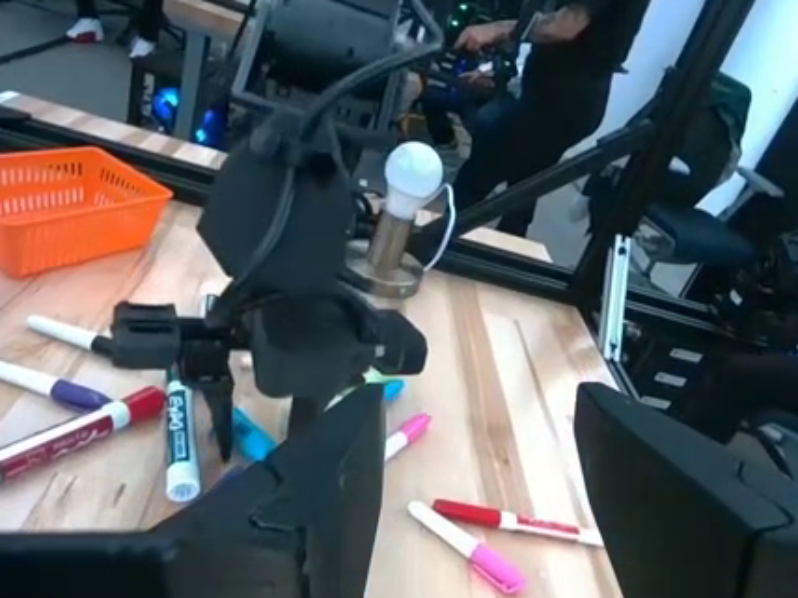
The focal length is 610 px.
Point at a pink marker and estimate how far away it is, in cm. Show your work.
Location: (491, 565)
Edge pixels: (415, 501), (519, 589)
Apparent size = sqrt((519 - 415)^2 + (589 - 501)^2) = 136 px
Physical size: about 8.5 cm
Distance from the camera = focal length * physical size / apparent size = 610 * 8.5 / 136 = 38.1 cm
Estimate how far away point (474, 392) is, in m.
0.545
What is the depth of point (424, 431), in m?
0.471
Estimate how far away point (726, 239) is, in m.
2.586
